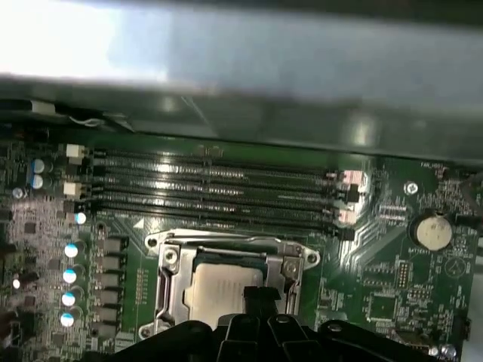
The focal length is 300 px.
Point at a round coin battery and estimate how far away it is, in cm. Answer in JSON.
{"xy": [432, 232], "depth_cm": 17.0}
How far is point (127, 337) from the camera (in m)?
0.18
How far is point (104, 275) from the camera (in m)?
0.17
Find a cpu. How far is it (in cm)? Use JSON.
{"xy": [215, 290], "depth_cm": 17.3}
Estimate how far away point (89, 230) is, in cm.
18.0
